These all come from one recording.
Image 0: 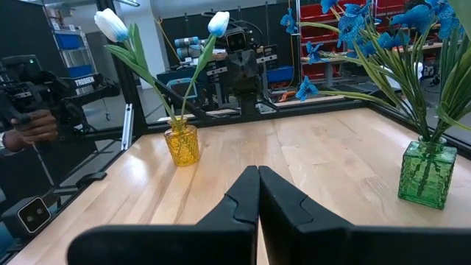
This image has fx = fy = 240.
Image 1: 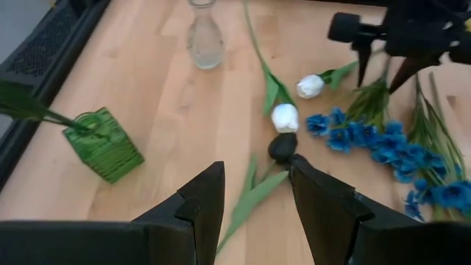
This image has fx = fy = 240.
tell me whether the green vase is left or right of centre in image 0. right
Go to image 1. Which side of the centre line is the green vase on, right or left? left
